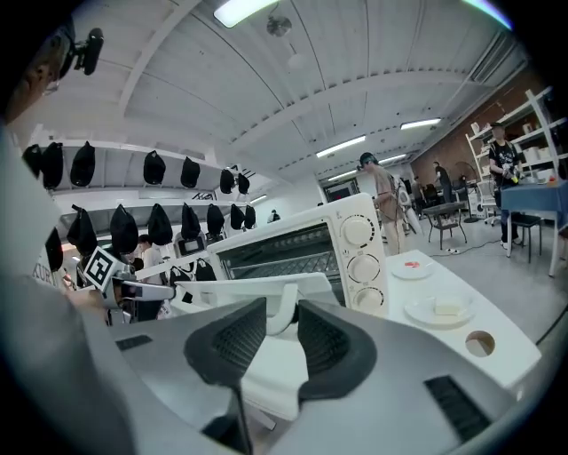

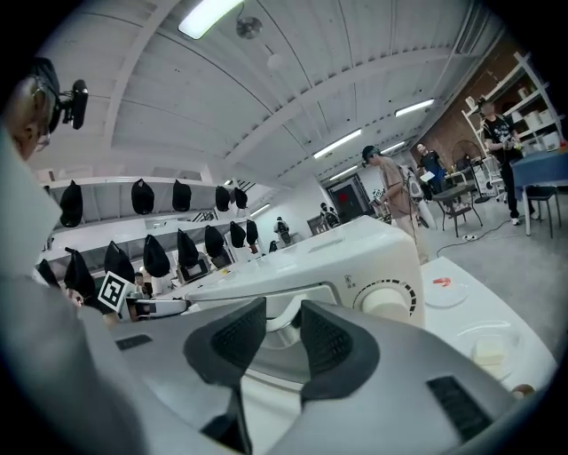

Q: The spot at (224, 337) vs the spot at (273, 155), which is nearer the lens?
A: The spot at (224, 337).
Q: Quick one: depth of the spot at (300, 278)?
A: 0.12 m.
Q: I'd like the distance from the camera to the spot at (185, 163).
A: 1.59 m.
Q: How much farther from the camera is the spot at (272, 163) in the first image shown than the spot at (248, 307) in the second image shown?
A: 3.48 m.
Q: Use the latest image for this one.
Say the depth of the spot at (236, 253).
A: 1.78 m.
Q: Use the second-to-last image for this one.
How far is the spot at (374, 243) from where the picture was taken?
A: 0.18 m.
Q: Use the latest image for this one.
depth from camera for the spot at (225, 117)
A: 1.44 m.
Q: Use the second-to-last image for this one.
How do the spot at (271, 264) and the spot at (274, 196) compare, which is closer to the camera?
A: The spot at (271, 264).
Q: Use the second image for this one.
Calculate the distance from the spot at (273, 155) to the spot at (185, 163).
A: 1.93 m.
